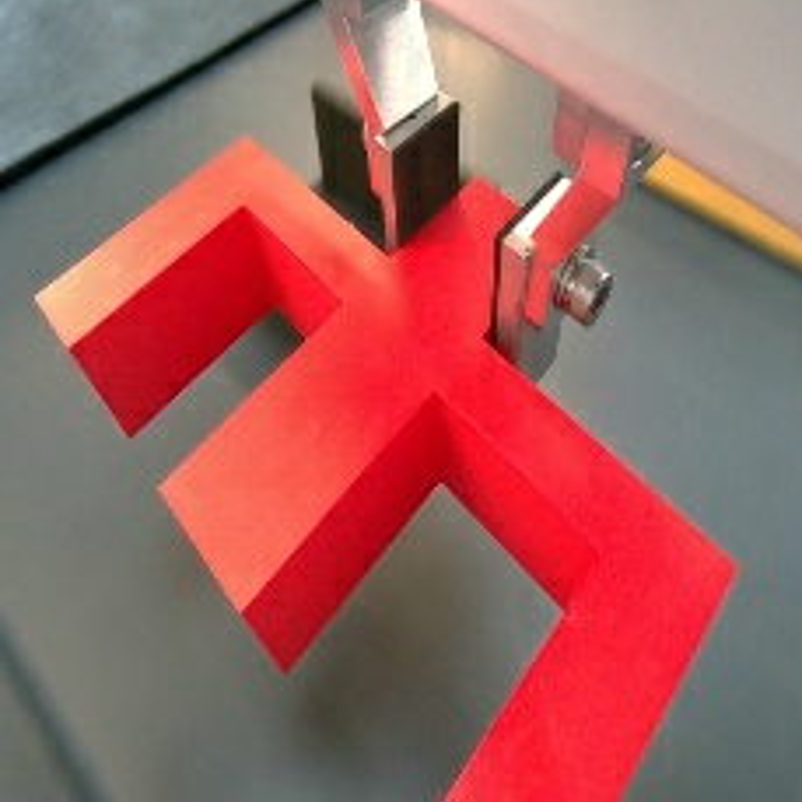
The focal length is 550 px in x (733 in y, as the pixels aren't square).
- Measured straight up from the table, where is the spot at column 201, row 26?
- It's 1.9 cm up.
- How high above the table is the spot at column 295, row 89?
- It's 0.0 cm up.
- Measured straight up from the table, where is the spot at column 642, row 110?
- It's 16.1 cm up.
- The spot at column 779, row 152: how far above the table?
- Its height is 16.4 cm.
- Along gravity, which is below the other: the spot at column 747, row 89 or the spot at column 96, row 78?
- The spot at column 96, row 78 is lower.
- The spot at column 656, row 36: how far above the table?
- Its height is 16.8 cm.
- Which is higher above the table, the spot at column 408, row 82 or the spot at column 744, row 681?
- The spot at column 408, row 82 is higher.
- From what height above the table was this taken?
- The camera is at 19.7 cm.
